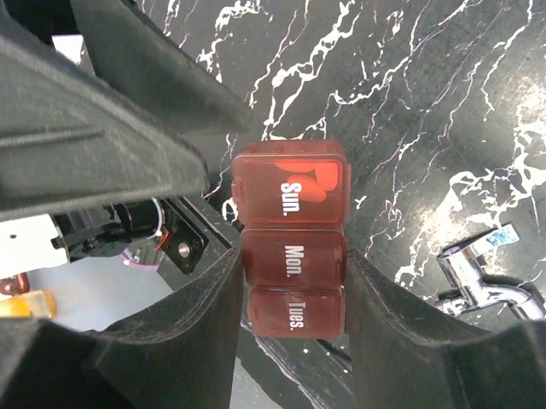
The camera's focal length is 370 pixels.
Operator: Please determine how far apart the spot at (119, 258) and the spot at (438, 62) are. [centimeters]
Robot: About 54.8 centimetres
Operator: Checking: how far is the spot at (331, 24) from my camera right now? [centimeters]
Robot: About 36.2 centimetres
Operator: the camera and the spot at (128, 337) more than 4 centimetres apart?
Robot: Yes
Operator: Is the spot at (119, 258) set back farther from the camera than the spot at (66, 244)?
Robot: Yes
